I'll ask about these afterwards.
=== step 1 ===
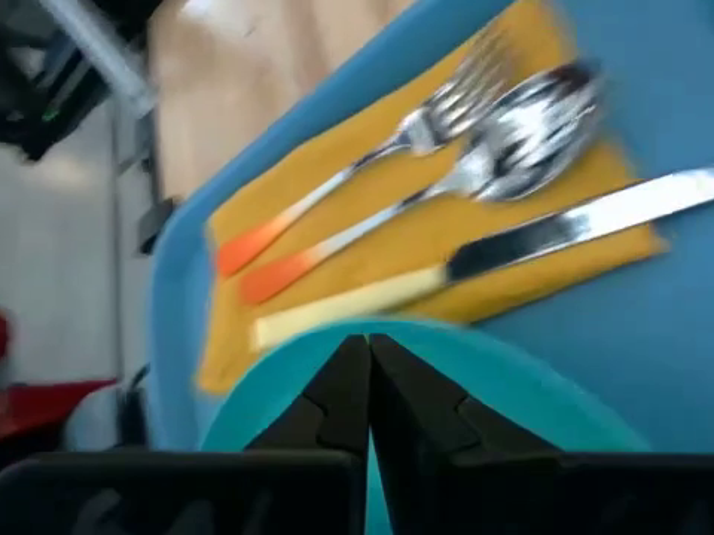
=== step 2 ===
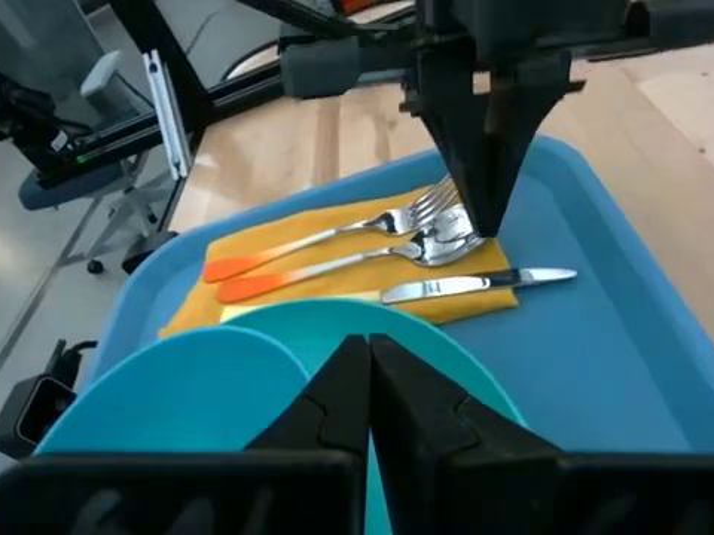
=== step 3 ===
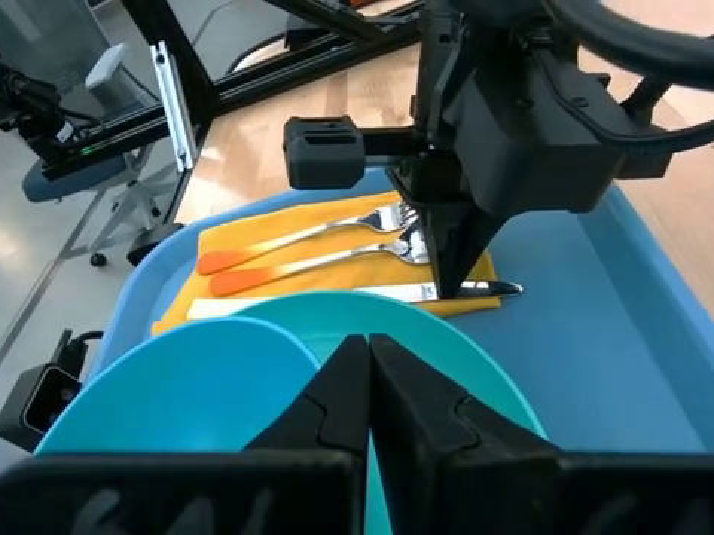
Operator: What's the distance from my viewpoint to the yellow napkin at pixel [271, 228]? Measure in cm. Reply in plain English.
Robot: The estimated depth of the yellow napkin at pixel [271, 228] from the camera is 36.8 centimetres.
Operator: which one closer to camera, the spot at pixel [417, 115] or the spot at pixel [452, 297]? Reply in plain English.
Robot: Of the spot at pixel [417, 115] and the spot at pixel [452, 297], the lower depth value goes to the spot at pixel [417, 115].
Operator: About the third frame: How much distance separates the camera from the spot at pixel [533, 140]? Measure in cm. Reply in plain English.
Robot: Measured from the camera, the spot at pixel [533, 140] is 16.8 centimetres away.
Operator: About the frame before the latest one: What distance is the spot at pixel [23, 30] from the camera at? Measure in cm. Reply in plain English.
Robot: The range from the camera to the spot at pixel [23, 30] is 175.4 centimetres.
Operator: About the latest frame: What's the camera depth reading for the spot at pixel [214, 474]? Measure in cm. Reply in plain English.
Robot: The spot at pixel [214, 474] sits 3.4 centimetres from the camera.
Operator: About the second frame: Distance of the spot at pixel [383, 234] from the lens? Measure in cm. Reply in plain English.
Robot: Relative to the camera, the spot at pixel [383, 234] sits at a depth of 33.9 centimetres.
